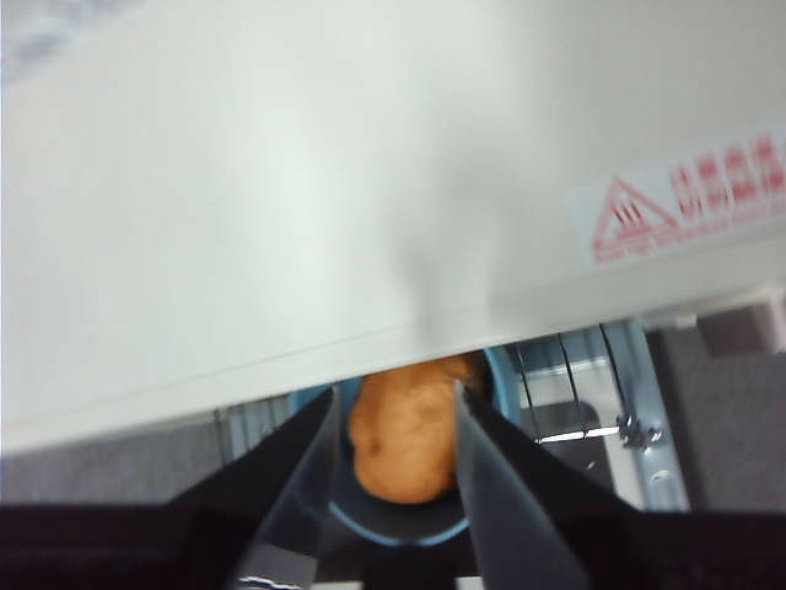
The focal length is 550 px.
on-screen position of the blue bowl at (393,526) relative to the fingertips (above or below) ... below
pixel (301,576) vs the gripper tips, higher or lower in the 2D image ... lower
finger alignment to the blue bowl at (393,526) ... left by 0.4cm / down by 11.6cm
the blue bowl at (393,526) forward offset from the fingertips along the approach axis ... 8.0cm
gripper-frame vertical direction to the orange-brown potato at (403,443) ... down
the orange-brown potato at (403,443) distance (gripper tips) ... 12.1cm
